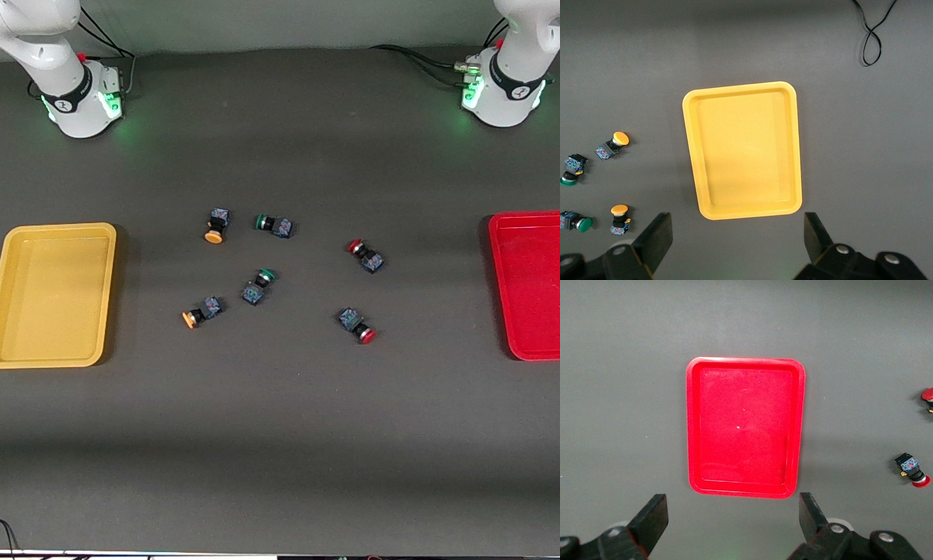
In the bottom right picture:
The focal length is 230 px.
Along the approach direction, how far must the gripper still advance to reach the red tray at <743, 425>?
15.3 inches
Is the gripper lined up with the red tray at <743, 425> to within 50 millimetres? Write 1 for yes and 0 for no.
1
